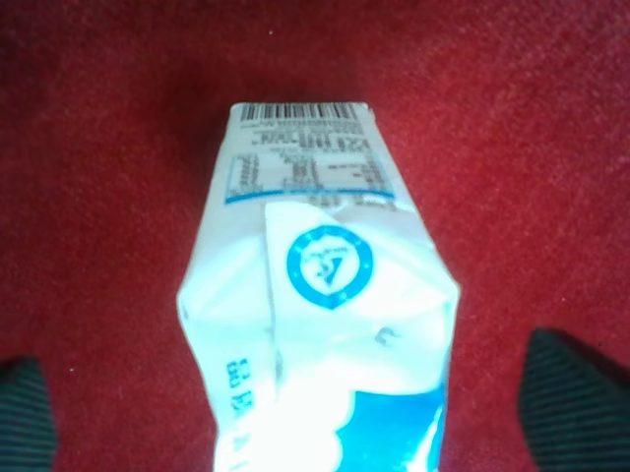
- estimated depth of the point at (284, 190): 0.107 m
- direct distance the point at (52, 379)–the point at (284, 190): 0.157 m
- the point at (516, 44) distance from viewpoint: 0.180 m
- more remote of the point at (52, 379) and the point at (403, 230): The point at (52, 379)
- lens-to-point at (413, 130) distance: 0.188 m
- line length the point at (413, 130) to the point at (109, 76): 0.091 m
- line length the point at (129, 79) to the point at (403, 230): 0.115 m
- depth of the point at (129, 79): 0.175 m
